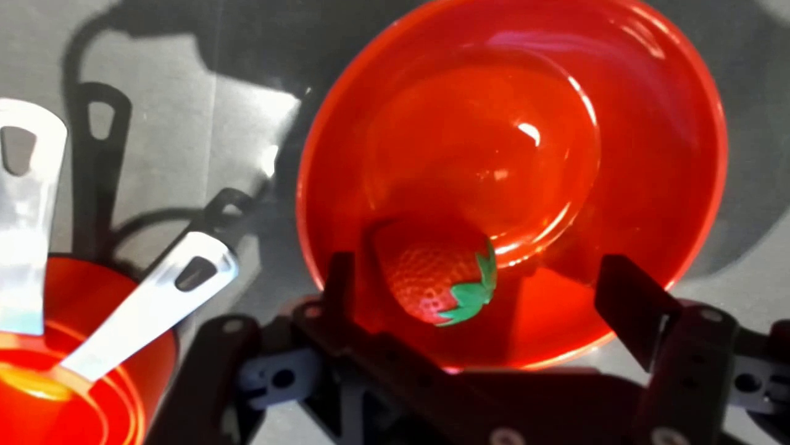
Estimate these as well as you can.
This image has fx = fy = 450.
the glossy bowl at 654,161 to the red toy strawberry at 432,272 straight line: 3.7 inches.
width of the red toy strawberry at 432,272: 1.8 inches.
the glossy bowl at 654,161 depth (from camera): 6.7 inches.
